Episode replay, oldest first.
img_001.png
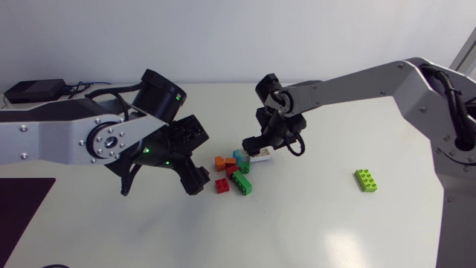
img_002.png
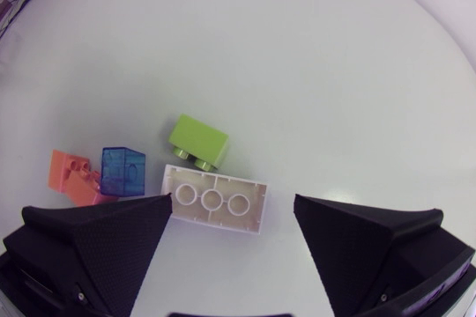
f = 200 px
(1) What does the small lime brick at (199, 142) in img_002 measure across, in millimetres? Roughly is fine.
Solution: 21
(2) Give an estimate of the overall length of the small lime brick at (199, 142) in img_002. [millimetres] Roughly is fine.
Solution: 33
